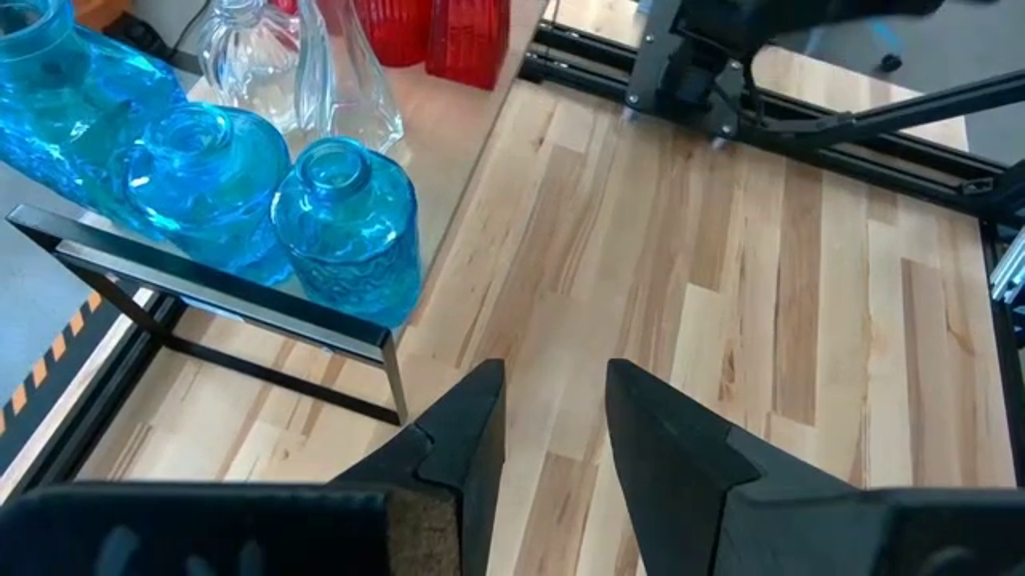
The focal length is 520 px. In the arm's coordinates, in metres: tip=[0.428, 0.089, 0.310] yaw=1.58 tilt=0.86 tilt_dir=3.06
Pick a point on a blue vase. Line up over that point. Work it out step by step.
Blue vase: pixel (343, 210)
Spot straight below the gripper: (490, 522)
Offset right in the image ~ -0.073 m
Offset up in the image ~ 0.093 m
Image right, in the arm's axes = (cos(yaw), sin(yaw)) = (cos(1.58), sin(1.58)) = (-0.009, 1.000)
Image up, in the arm's axes = (-sin(yaw), cos(yaw)) = (-1.000, -0.009)
Move = offset right * image right + offset up * image up = -0.073 * (-0.009, 1.000) + 0.093 * (-1.000, -0.009) = (-0.092, -0.074) m
Target = tip + move = (0.428, 0.089) + (-0.092, -0.074) = (0.336, 0.015) m
Length of the move = sqrt((-0.092)**2 + (-0.074)**2) = 0.118 m
Lined up before moving (within 0.02 m)? 0.118 >= 0.02, so no
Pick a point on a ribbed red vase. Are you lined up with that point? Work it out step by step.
Ribbed red vase: pixel (401, 37)
Spot straight below the gripper: (490, 522)
Offset right in the image ~ -0.077 m
Offset up in the image ~ 0.291 m
Image right, in the arm's axes = (cos(yaw), sin(yaw)) = (cos(1.58), sin(1.58)) = (-0.009, 1.000)
Image up, in the arm's axes = (-sin(yaw), cos(yaw)) = (-1.000, -0.009)
Move = offset right * image right + offset up * image up = -0.077 * (-0.009, 1.000) + 0.291 * (-1.000, -0.009) = (-0.290, -0.080) m
Target = tip + move = (0.428, 0.089) + (-0.290, -0.080) = (0.138, 0.009) m
Length of the move = sqrt((-0.290)**2 + (-0.080)**2) = 0.301 m
Lined up (within 0.02 m)? 0.301 >= 0.02, so no
